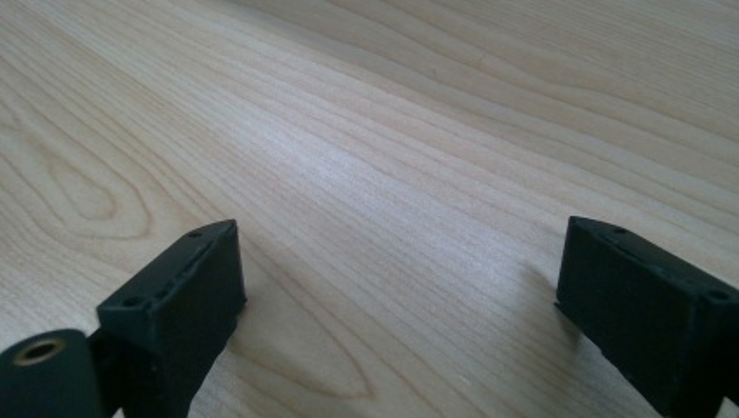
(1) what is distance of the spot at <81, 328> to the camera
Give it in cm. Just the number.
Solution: 9.6
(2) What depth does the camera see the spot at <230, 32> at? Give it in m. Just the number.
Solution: 0.150
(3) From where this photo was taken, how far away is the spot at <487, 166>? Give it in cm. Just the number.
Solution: 12.0
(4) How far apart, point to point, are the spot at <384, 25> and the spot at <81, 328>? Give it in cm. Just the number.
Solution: 14.4
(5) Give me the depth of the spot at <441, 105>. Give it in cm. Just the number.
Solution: 13.2
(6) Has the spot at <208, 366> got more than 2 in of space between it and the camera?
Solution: yes
